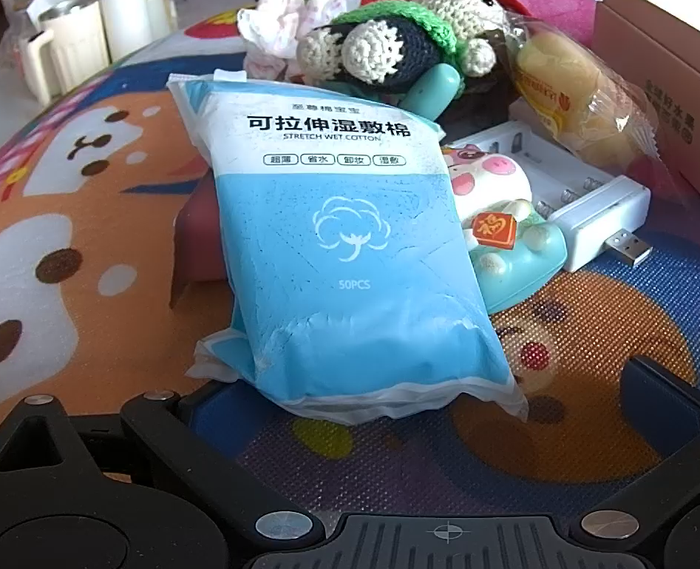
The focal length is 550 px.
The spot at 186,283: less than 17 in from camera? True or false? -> True
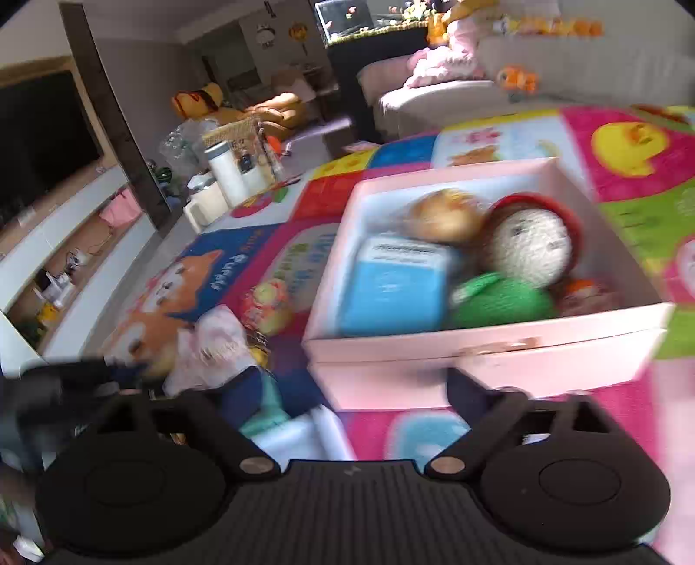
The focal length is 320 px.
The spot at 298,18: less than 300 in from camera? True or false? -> True
